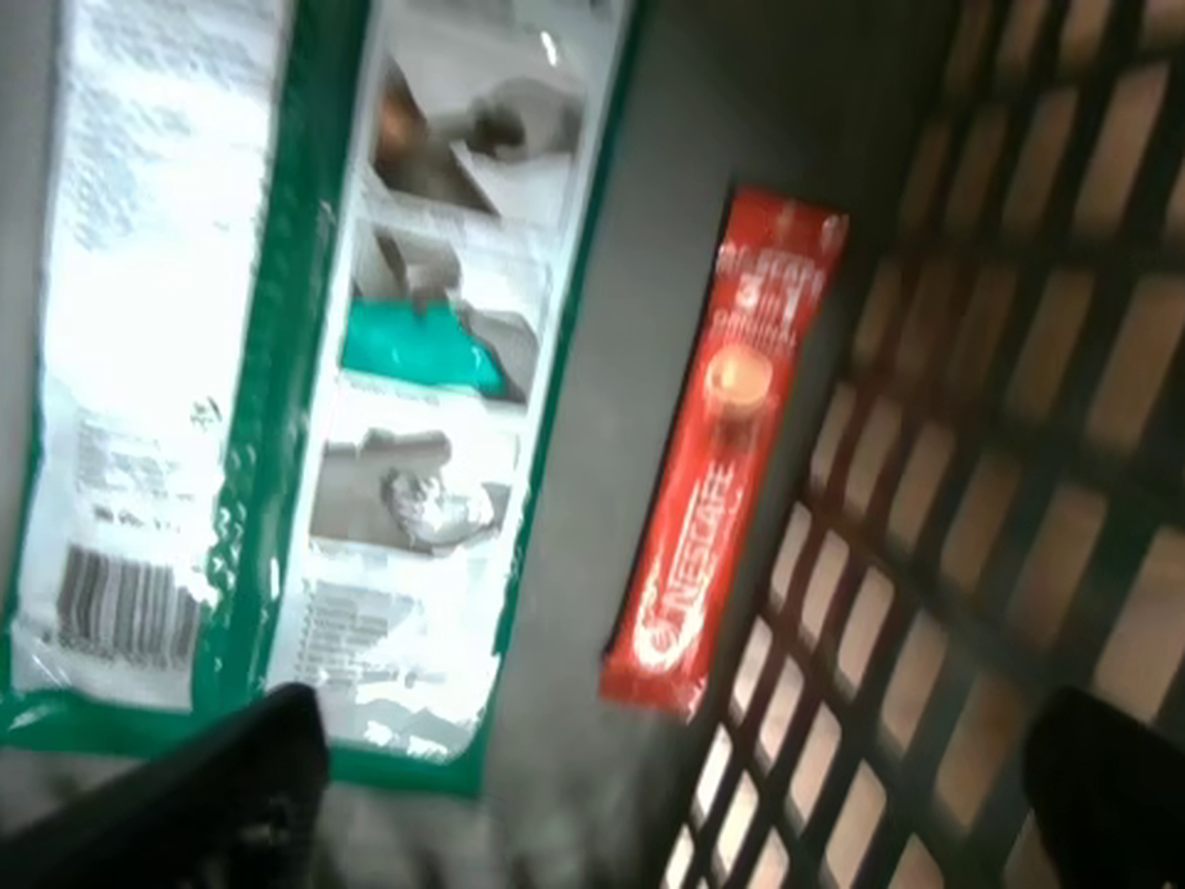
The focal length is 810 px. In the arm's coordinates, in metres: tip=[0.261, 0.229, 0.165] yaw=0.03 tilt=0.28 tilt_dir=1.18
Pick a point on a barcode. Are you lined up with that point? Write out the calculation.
Barcode: pixel (129, 616)
Going straight down, the gripper lands at: (607, 457)
Gap right in the picture ~ -0.136 m
Gap up in the picture ~ -0.042 m
Picture right, in the arm's axes = (cos(yaw), sin(yaw)) = (cos(0.03), sin(0.03)) = (1.000, 0.030)
Picture up, in the arm's axes = (-sin(yaw), cos(yaw)) = (-0.030, 1.000)
Move = gap right * picture right + gap up * picture up = -0.136 * (1.000, 0.030) + (-0.042) * (-0.030, 1.000) = (-0.135, -0.046) m
New position = tip + move = (0.261, 0.229) + (-0.135, -0.046) = (0.126, 0.183) m
Distance to move = sqrt((-0.135)**2 + (-0.046)**2) = 0.143 m
Lined up (within 0.02 m)? 0.143 >= 0.02, so no
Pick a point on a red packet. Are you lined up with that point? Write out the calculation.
Red packet: pixel (781, 245)
Going straight down, the gripper lands at: (607, 457)
Gap right in the picture ~ 0.049 m
Gap up in the picture ~ 0.063 m
Picture right, in the arm's axes = (cos(yaw), sin(yaw)) = (cos(0.03), sin(0.03)) = (1.000, 0.030)
Picture up, in the arm's axes = (-sin(yaw), cos(yaw)) = (-0.030, 1.000)
Move = gap right * picture right + gap up * picture up = 0.049 * (1.000, 0.030) + 0.063 * (-0.030, 1.000) = (0.047, 0.064) m
New position = tip + move = (0.261, 0.229) + (0.047, 0.064) = (0.308, 0.293) m
Distance to move = sqrt(0.047**2 + 0.064**2) = 0.079 m
Lined up (within 0.02 m)? 0.079 >= 0.02, so no
